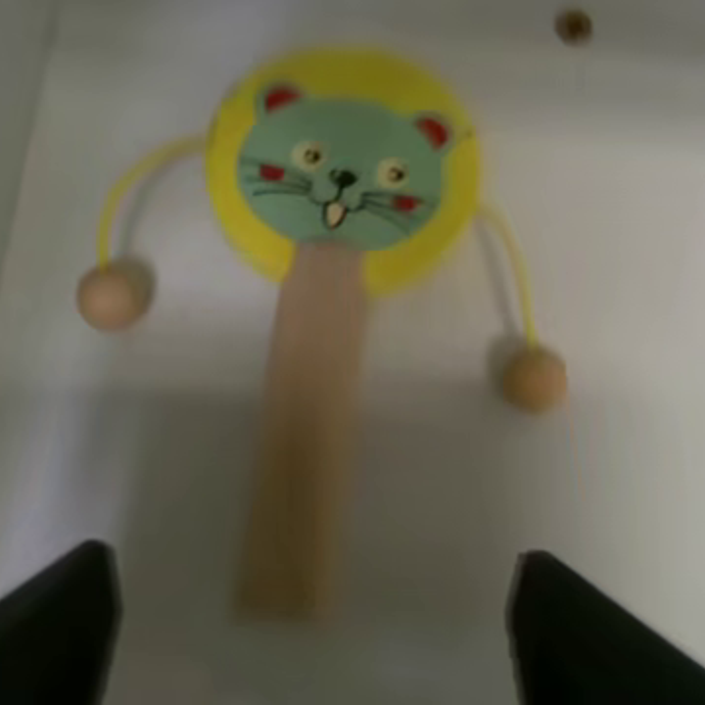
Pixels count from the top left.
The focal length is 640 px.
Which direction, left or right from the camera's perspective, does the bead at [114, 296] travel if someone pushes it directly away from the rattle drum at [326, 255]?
Left.
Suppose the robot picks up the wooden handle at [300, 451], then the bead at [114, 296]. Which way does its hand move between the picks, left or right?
Left.
